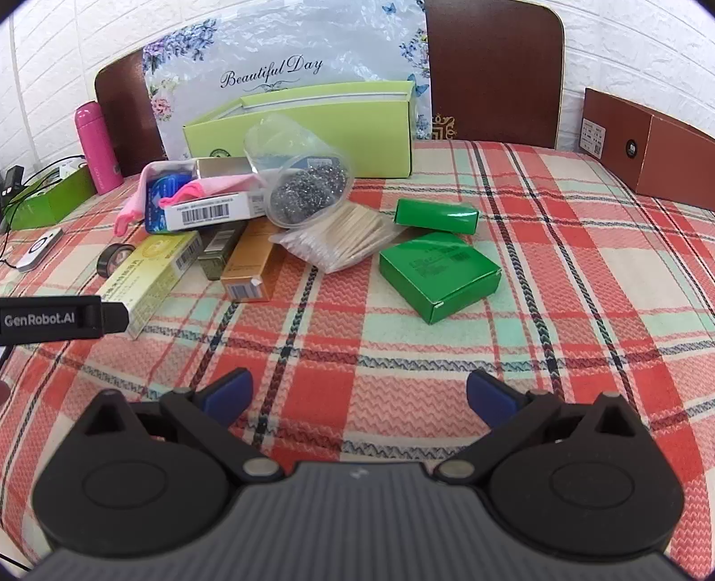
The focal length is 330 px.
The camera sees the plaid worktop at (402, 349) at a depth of 18.5 cm.
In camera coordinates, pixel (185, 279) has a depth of 25.3 cm.
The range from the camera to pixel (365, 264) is 24.5 cm.
